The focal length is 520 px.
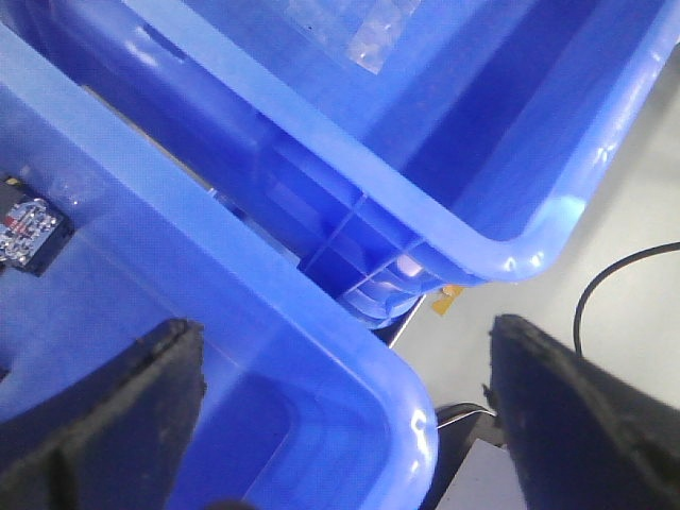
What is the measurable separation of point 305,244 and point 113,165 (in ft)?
0.461

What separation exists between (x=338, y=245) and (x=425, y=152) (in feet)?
0.575

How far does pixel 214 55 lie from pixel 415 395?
0.142 m

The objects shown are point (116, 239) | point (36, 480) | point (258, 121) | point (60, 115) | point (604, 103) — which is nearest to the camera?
point (36, 480)

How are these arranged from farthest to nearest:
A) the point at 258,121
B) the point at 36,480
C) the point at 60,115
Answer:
the point at 258,121, the point at 60,115, the point at 36,480

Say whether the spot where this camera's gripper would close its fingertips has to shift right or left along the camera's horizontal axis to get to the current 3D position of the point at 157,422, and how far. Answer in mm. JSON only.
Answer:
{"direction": "left", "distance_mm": 32}

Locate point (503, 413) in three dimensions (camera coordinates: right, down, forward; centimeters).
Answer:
(3.4, 3.7, 11.0)

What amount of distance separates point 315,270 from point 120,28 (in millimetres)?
166

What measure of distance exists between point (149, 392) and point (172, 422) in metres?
0.014

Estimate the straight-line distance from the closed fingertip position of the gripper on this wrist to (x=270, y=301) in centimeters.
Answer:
6.7

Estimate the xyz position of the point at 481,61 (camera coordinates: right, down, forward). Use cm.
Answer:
(12.2, -14.9, 45.7)

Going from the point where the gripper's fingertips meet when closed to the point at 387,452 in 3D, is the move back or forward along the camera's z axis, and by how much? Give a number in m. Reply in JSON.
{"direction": "forward", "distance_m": 0.060}

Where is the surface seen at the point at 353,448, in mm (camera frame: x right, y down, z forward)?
(5, 83, 203)

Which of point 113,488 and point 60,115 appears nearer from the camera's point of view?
point 113,488

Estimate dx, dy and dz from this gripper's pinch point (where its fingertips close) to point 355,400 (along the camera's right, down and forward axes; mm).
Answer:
(6, 29, 79)

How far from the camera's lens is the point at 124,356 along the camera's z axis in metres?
0.093

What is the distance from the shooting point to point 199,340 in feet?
0.397

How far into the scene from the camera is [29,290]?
302 mm

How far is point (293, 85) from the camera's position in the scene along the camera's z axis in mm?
401

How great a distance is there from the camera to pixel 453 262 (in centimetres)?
20.4

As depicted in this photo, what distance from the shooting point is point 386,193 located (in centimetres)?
19.4

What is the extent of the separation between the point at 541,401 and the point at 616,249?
1.062m

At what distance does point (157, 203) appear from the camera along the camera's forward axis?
17.5cm

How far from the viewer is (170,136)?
0.913 feet

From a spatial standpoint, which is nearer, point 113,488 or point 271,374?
point 113,488

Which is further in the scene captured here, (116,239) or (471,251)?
(116,239)

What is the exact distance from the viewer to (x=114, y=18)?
0.205 m
